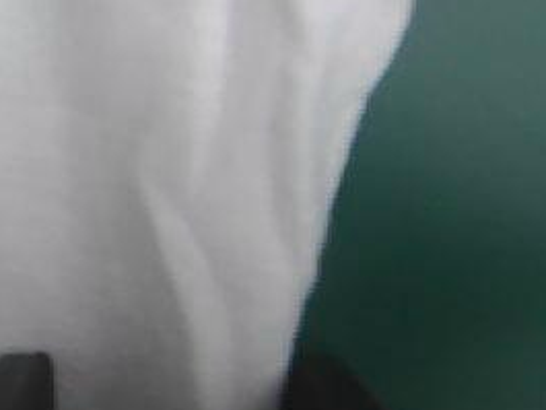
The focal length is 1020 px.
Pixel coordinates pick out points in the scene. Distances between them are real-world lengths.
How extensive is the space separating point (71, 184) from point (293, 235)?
26 millimetres

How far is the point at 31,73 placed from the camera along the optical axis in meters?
0.109

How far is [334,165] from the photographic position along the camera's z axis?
11.5cm

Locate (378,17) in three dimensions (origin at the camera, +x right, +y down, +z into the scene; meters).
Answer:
(0.011, -0.020, 0.111)

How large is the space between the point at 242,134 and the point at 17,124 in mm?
25

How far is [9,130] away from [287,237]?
0.034 m

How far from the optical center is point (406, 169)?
0.117 m

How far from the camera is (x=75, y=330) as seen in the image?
119 mm

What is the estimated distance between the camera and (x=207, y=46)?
110 mm

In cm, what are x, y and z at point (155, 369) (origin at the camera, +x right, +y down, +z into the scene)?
(-1.4, 2.0, 12.1)

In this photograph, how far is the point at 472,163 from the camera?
11.7 centimetres

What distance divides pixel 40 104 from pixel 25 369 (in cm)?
2.9

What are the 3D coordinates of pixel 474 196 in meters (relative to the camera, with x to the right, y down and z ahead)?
(0.022, -0.001, 0.118)

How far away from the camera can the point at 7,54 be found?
10.8 cm

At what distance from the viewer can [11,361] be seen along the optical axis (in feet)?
0.370

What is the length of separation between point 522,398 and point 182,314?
0.136ft

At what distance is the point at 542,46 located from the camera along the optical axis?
11.4 cm

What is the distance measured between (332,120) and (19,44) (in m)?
0.035
